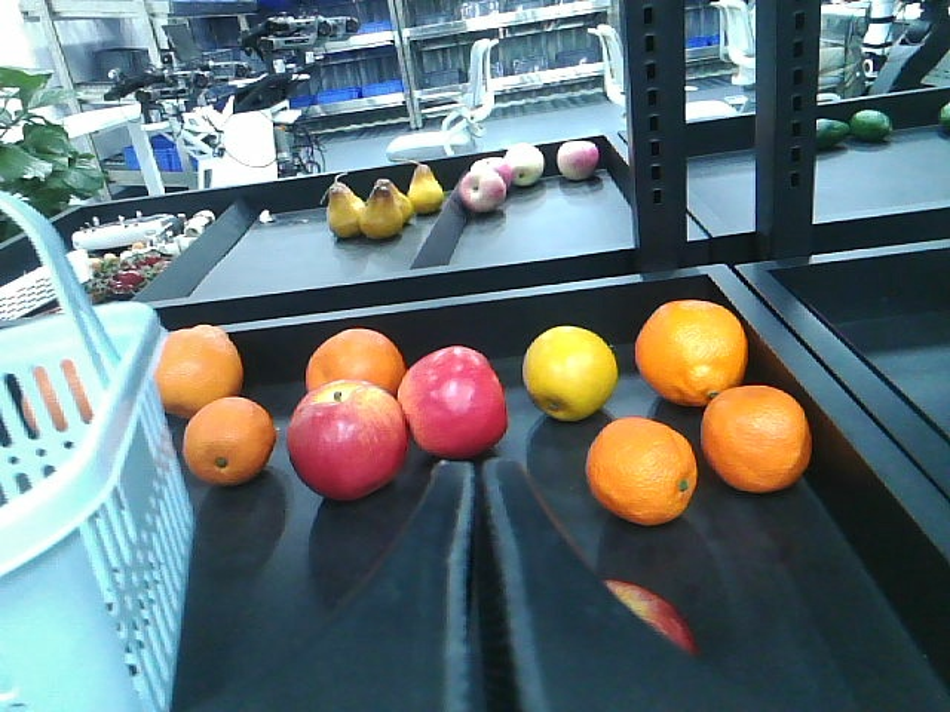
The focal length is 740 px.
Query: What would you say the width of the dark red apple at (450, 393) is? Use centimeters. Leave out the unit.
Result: 8.1
